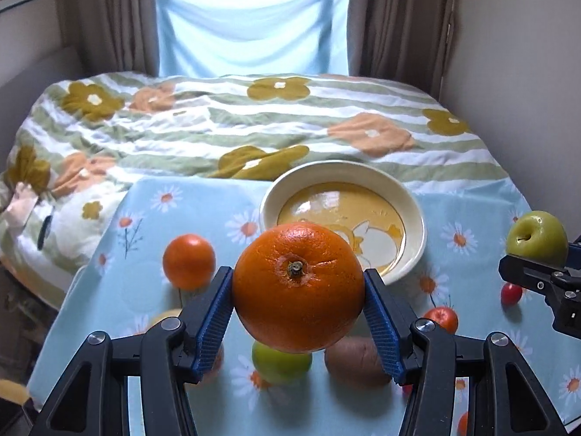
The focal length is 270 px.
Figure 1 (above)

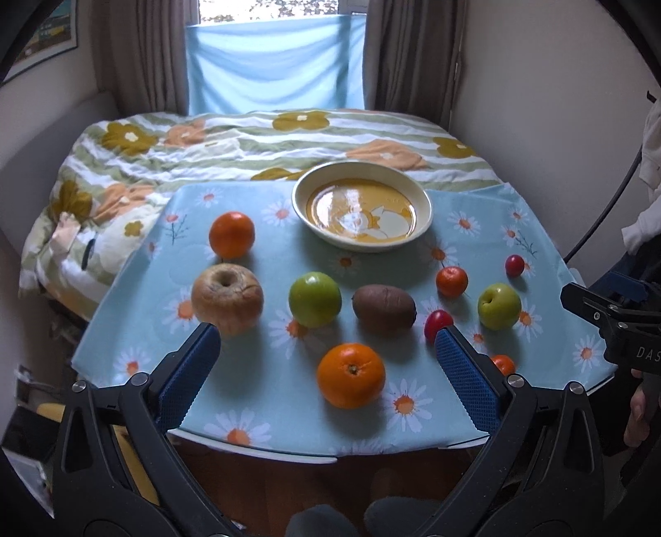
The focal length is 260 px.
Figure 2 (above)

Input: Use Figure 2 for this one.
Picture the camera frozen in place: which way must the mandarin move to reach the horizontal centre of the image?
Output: Left.
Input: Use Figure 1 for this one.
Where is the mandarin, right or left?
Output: Left.
